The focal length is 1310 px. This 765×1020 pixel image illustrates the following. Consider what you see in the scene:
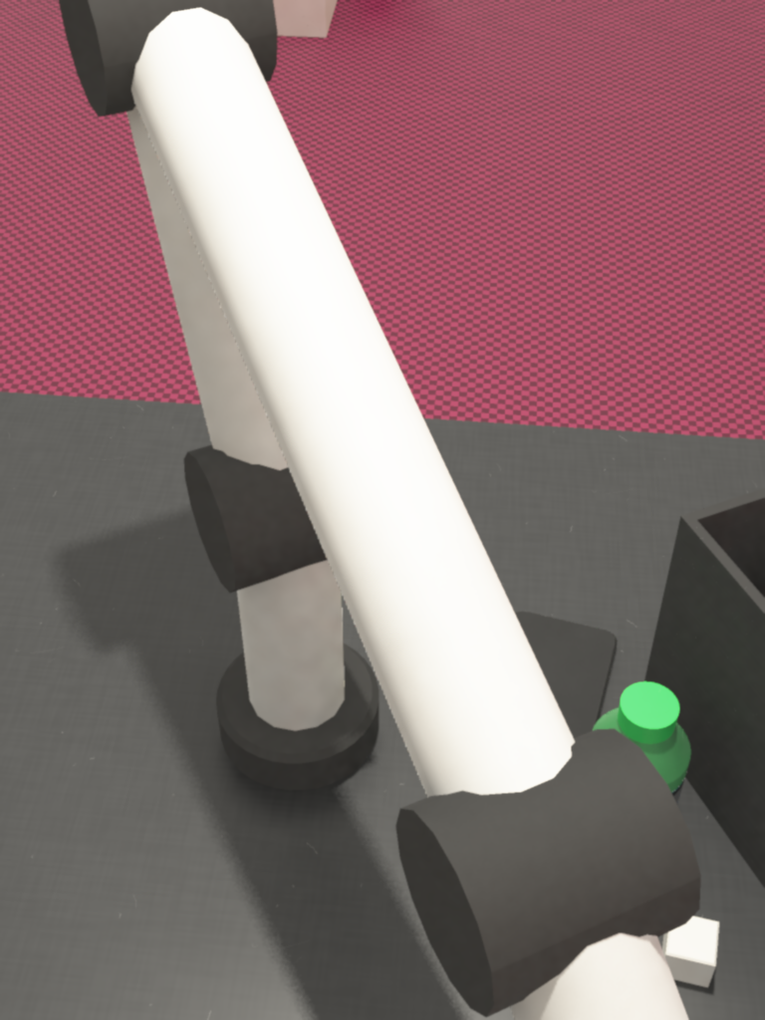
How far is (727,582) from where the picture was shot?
0.671 metres

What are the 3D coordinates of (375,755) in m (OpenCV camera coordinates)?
(-0.005, 0.148, 0.791)

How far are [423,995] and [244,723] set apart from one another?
18.4cm

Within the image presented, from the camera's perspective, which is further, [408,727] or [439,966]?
[439,966]

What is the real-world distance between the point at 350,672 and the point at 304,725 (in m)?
0.049

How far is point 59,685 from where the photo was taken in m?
0.829

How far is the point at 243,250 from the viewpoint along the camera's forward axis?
0.526 metres

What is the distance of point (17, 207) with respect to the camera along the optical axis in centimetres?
282.5

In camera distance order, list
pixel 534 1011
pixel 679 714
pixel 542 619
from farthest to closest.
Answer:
pixel 542 619 → pixel 679 714 → pixel 534 1011

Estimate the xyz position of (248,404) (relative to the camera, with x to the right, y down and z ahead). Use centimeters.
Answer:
(-6.4, -5.0, 62.8)

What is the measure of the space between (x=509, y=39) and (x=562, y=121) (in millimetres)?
451

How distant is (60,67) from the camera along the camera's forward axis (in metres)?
3.303

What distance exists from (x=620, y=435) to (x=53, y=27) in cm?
295.0

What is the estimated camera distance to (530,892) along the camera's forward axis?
42.3 centimetres

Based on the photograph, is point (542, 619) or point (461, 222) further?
point (461, 222)

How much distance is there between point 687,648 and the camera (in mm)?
731

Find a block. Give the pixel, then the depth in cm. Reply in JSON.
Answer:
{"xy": [692, 950], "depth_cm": 67.4}

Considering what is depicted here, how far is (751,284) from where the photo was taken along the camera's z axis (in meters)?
2.614
